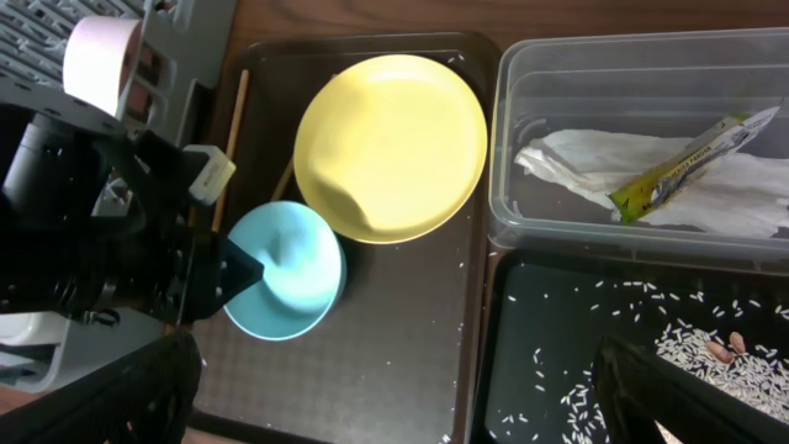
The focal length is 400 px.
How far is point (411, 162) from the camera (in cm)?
38.5
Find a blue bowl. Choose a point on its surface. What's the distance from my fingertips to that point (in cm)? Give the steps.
Where the fingertips would meet: at (390, 367), depth ≈ 9.5 cm
Blue bowl: at (284, 234), depth ≈ 39.2 cm
Forward = object depth − fingertip depth = 39.2 − 9.5 = 29.7 cm
Right of the fingertips ≈ -10.4 cm
Down from the fingertips ≈ -2.0 cm
Distance = √(forward² + right² + down²) = √(29.7² + (-10.4)² + (-2.0)²) = 31.5 cm
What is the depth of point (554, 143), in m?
0.33
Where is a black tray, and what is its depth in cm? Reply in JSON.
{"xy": [367, 381], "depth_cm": 35.6}
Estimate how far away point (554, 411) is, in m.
0.32
